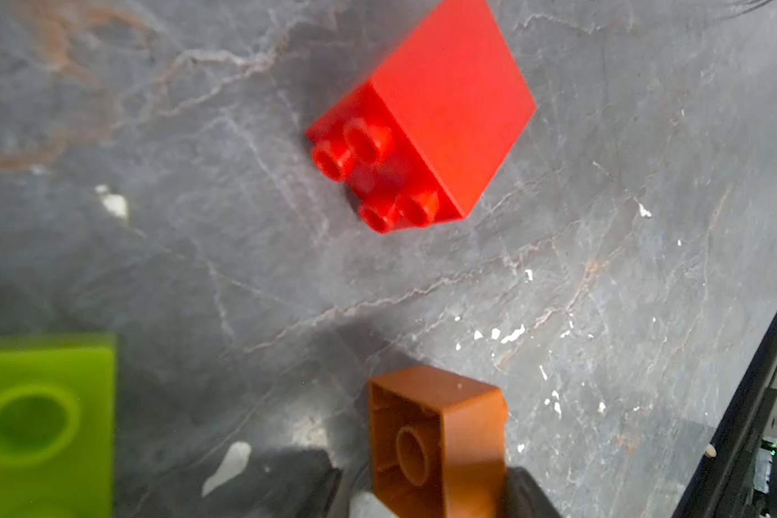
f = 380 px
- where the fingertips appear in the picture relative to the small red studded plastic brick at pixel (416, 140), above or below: below
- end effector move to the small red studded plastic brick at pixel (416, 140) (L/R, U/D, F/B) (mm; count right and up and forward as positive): [-1, 78, 13]
